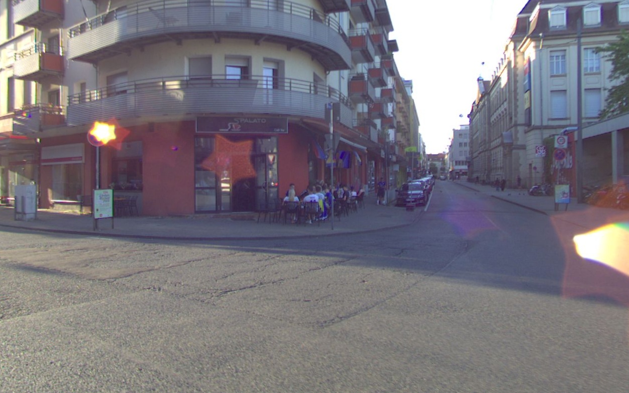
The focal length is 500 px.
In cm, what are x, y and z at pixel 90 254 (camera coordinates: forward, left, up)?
(1060, 483, -123)

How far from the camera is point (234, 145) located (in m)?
19.8

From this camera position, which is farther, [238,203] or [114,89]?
[238,203]

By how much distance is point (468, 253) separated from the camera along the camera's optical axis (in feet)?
36.0

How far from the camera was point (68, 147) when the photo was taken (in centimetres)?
2363

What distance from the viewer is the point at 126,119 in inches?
716

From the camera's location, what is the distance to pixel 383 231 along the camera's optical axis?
16417 millimetres

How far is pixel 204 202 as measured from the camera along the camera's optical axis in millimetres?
19157

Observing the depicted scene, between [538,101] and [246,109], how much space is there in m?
50.0

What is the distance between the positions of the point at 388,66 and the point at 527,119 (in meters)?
23.5

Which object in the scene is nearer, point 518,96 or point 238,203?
point 238,203

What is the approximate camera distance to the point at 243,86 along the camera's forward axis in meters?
17.7

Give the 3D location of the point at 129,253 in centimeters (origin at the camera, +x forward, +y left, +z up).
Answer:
(1092, 411, -122)

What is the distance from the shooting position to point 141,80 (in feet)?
64.5

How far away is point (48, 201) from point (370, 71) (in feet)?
87.0

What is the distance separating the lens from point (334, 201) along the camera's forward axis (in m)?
18.4

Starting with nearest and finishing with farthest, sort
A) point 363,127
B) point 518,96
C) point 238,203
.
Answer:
point 238,203 < point 363,127 < point 518,96

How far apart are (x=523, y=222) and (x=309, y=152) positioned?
9112mm

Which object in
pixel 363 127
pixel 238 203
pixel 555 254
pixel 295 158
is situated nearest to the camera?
pixel 555 254

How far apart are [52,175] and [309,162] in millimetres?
13649

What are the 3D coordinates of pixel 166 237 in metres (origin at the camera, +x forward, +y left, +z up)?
(14.16, 4.26, -1.16)

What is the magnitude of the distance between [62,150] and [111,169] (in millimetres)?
4054

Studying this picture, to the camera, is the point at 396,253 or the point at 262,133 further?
the point at 262,133
